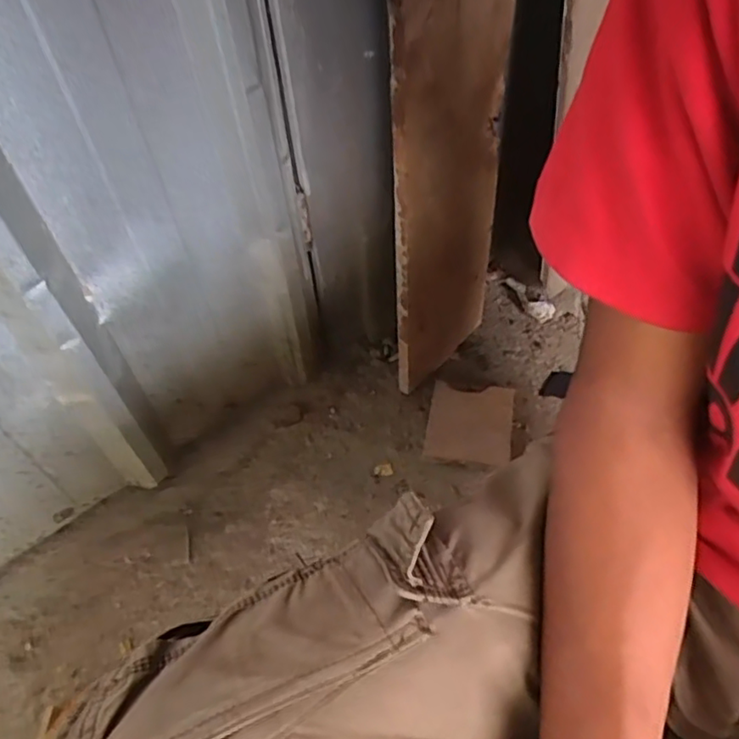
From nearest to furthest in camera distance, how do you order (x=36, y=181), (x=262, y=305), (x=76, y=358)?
(x=36, y=181), (x=76, y=358), (x=262, y=305)

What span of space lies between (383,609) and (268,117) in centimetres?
46.6

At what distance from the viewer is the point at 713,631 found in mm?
346

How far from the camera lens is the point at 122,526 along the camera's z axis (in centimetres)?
78.5

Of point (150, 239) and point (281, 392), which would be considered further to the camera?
point (281, 392)

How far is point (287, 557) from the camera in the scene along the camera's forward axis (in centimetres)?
74.2

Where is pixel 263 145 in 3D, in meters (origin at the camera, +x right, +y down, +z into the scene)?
(-0.105, -0.222, 0.614)

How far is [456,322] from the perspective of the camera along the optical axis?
87.8cm

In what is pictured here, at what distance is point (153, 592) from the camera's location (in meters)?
0.726

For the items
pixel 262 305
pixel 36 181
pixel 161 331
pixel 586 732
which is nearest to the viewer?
pixel 586 732

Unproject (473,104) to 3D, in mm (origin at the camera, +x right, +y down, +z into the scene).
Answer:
(106, -268, 628)

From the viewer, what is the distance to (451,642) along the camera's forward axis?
321mm

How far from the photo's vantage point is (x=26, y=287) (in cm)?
50.9

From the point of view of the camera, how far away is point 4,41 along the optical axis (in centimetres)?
42.6

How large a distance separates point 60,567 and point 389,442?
0.436 m

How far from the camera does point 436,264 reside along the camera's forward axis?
0.741m

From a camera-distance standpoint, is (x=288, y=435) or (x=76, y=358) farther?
(x=288, y=435)

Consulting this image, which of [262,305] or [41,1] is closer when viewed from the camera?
[41,1]

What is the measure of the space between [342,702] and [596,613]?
133 millimetres

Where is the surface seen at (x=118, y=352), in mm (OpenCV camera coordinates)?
(-265, -18, 653)

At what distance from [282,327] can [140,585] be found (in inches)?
14.04

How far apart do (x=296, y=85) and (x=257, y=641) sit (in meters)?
0.501

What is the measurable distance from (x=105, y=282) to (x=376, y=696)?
1.510 ft
